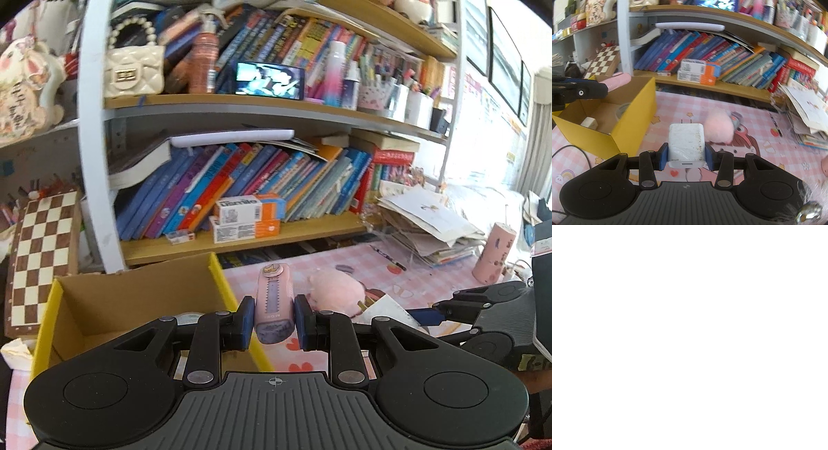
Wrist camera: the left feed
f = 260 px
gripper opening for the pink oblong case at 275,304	1.9 cm
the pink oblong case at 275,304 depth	12.6 cm
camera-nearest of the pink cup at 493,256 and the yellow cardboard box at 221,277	the yellow cardboard box
